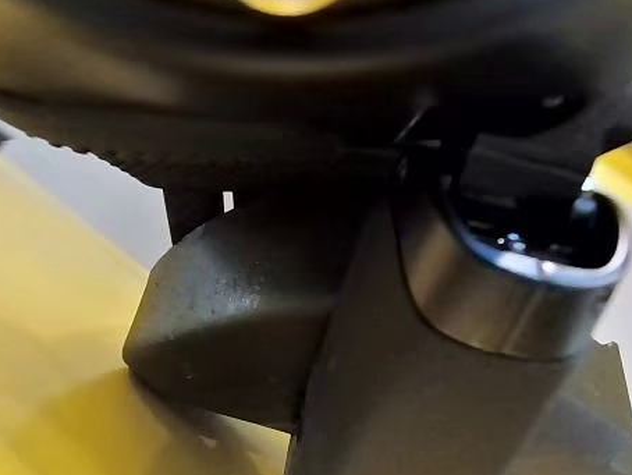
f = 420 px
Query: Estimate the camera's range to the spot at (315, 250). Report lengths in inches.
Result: 3.0 inches
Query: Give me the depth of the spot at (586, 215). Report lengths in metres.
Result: 0.063 metres
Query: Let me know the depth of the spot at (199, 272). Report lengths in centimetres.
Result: 9.1 centimetres
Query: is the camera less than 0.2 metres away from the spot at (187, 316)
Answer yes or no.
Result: yes
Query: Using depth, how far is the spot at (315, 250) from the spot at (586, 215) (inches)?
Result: 1.6 inches
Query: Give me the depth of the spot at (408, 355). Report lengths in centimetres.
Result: 6.1 centimetres
